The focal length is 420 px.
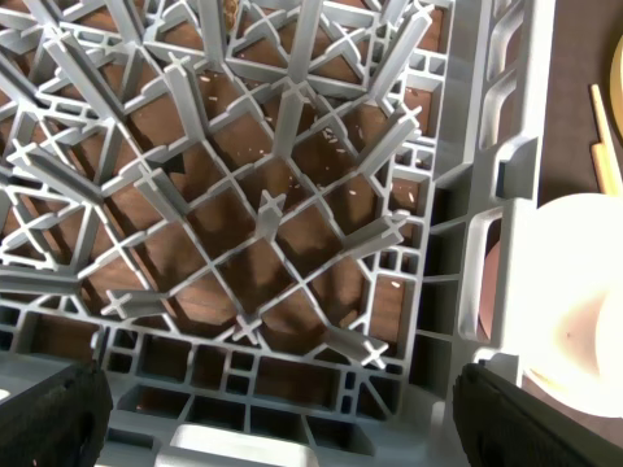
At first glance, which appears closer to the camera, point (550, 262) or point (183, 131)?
point (550, 262)

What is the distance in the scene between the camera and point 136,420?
0.180 meters

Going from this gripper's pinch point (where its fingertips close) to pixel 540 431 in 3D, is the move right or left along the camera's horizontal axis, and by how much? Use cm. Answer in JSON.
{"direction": "right", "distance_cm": 4.4}

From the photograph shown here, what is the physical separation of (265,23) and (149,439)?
0.245 metres

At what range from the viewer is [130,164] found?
24.0 cm

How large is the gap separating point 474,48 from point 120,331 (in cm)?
26.3

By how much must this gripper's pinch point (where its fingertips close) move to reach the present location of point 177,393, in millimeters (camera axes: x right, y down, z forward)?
(-68, 57, 137)

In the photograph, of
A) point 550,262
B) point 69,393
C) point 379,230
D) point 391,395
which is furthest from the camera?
point 391,395

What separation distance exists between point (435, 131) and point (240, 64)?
0.133m

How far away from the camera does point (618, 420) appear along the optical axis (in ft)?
0.913

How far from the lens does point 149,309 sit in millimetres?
210

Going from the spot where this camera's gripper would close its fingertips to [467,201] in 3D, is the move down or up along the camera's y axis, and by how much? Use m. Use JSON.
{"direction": "up", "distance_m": 0.051}

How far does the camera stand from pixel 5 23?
0.252 metres

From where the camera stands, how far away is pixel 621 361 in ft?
0.634

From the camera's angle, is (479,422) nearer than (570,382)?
Yes

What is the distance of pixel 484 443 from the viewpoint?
86 millimetres

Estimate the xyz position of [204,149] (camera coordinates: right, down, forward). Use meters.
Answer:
(-0.068, -0.053, 0.264)

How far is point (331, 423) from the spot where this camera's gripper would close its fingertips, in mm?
167

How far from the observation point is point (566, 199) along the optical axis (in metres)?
0.244

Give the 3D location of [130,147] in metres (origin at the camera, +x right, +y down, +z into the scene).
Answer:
(-0.113, -0.054, 0.255)

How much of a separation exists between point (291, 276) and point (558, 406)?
187mm

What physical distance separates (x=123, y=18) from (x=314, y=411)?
255mm

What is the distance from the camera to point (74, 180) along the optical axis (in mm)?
210

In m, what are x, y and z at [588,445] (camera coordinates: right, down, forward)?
(0.040, 0.031, 0.063)

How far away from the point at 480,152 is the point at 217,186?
5.78 inches

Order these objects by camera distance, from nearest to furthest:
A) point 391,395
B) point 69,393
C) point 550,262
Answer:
point 69,393 < point 550,262 < point 391,395

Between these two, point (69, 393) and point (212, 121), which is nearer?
point (69, 393)
